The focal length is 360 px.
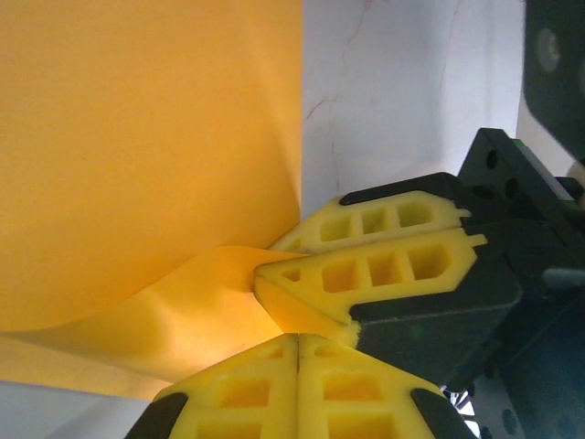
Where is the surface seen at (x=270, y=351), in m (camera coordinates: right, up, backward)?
(-0.005, -0.030, -0.081)

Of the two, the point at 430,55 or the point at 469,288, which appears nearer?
the point at 469,288

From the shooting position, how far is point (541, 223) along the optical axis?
97 millimetres

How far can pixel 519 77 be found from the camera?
0.443 meters

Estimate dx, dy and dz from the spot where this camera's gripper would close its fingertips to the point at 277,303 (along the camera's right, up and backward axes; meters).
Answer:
(-0.006, 0.010, -0.015)

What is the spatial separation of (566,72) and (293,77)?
7.5 centimetres

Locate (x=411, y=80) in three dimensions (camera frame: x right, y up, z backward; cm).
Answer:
(6.5, 7.5, -19.5)

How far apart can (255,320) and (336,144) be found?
76 millimetres

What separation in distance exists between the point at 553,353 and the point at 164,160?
0.364 feet

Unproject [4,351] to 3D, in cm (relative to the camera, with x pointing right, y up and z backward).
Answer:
(-5.5, -2.5, -6.7)

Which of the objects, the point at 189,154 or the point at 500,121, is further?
the point at 500,121

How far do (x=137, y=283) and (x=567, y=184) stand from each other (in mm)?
131

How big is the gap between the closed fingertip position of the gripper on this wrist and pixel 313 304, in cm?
1.3

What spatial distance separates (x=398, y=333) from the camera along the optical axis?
0.088m

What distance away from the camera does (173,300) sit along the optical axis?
9.2cm

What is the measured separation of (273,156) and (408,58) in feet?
0.376

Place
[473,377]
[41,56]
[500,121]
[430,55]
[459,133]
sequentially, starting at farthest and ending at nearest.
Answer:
[500,121] > [459,133] > [430,55] > [473,377] > [41,56]

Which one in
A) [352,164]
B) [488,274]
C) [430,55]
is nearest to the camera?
[488,274]

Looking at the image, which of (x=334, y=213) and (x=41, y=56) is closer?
(x=41, y=56)

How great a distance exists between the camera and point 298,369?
72 millimetres

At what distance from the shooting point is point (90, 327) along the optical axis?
0.077 metres

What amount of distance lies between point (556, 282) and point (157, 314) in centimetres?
9.6

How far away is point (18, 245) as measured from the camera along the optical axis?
0.067 metres

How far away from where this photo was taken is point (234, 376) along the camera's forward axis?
0.071 meters

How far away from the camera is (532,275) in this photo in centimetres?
8.5

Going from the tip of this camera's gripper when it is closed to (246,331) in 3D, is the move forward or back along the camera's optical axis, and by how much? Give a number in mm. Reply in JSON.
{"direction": "forward", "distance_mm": 25}

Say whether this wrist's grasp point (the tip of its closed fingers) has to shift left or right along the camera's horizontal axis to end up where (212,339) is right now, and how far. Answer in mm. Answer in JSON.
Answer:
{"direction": "left", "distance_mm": 25}
